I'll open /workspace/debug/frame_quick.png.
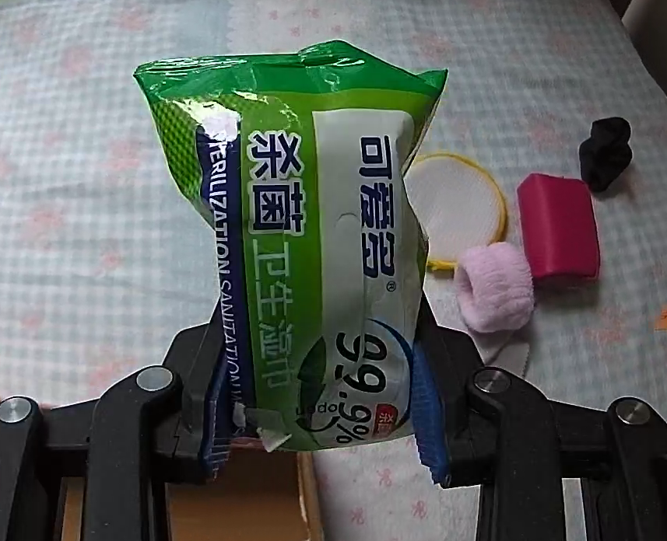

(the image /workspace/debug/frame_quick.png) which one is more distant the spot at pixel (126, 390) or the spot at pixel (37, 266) The spot at pixel (37, 266)
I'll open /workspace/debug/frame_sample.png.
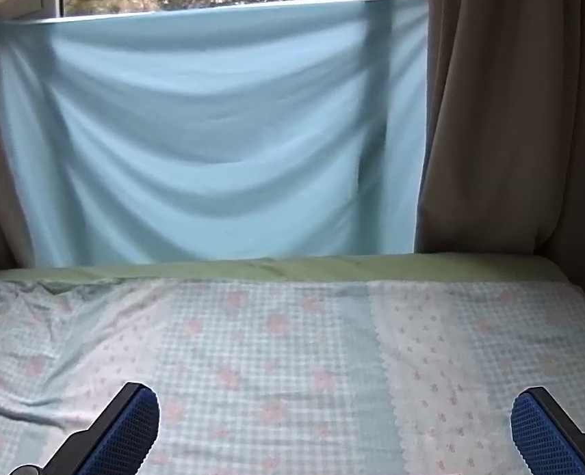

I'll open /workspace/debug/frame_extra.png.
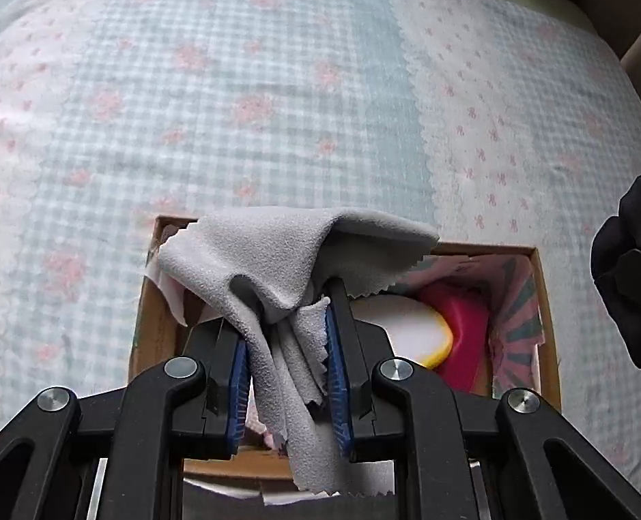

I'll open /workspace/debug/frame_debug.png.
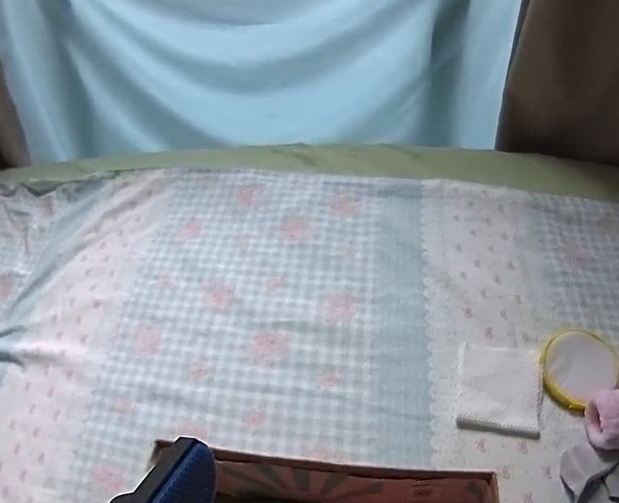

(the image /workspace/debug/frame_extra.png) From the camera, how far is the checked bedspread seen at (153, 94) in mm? About 419 mm
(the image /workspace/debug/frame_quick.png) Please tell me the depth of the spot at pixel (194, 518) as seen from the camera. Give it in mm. About 338 mm
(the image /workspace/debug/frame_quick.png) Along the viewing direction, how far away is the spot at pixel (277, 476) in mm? About 353 mm
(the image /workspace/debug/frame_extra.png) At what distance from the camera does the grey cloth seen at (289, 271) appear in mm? About 115 mm
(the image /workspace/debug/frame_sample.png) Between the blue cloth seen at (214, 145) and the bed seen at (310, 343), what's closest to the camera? The bed
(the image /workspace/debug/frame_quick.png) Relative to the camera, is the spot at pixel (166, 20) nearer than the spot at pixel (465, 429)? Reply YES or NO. NO
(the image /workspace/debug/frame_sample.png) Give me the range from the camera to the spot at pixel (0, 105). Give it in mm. About 973 mm
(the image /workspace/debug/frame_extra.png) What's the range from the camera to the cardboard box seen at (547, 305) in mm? About 320 mm
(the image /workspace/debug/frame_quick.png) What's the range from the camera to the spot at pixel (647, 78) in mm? About 480 mm
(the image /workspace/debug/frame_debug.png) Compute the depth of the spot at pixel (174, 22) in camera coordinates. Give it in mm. About 990 mm
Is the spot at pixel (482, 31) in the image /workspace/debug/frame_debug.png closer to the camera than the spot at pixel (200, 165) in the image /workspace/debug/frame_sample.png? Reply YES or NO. YES
